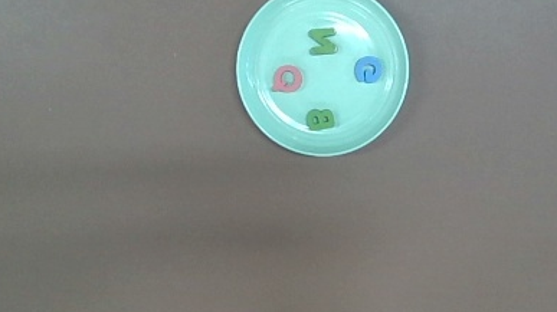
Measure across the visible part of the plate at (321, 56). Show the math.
Actual size ≈ 19.7 cm
Edges: (236, 69), (408, 69)
Apparent size = 408 − 236 = 172 px
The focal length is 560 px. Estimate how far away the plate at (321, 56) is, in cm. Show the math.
Depth = focal length × actual size ÷ apparent size = 560 × 19.7 ÷ 172 = 64.1 cm
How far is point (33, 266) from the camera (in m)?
0.72
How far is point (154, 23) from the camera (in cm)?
66.0
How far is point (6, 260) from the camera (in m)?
0.72
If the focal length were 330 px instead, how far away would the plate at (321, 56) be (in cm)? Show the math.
Depth = focal length × actual size ÷ apparent size = 330 × 19.7 ÷ 172 = 37.8 cm
